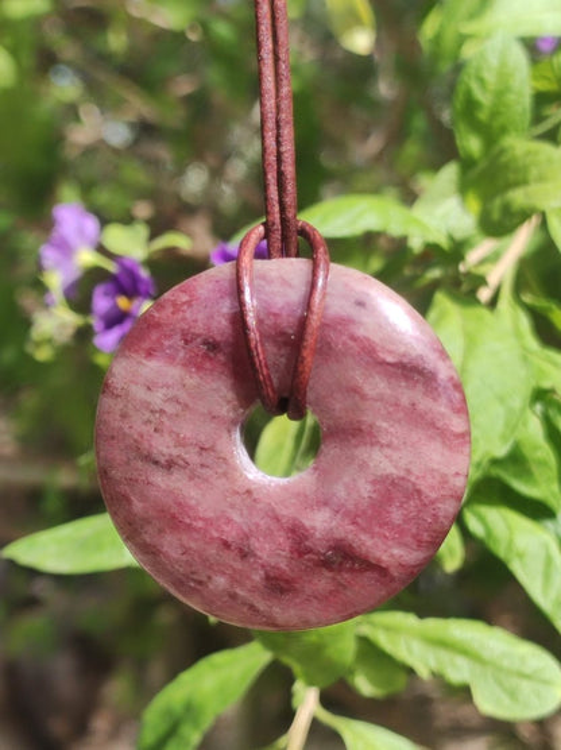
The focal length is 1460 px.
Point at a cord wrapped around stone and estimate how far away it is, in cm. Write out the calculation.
Location: (308, 323)
Opposite edges: (282, 413), (298, 221)
Apparent span = sqrt((298 - 282)^2 + (413 - 221)^2) = 193 px
True span: about 2.0 cm
Depth = focal length * true span / apparent span = 1460 * 2.0 / 193 = 15.1 cm
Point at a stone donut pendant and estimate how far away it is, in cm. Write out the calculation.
Location: (306, 511)
Opposite edges: (96, 430), (465, 468)
Apparent span = sqrt((465 - 96)^2 + (468 - 430)^2) = 371 px
True span: about 4.0 cm
Depth = focal length * true span / apparent span = 1460 * 4.0 / 371 = 15.7 cm
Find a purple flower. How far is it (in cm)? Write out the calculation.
Location: (119, 302)
Opposite edges: (99, 348), (138, 262)
Apparent span = sqrt((138 - 99)^2 + (348 - 262)^2) = 94 px
True span: about 1.4 cm
Depth = focal length * true span / apparent span = 1460 * 1.4 / 94 = 21.7 cm
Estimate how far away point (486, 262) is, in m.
0.218
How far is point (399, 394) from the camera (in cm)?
15.6
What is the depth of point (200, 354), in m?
0.158
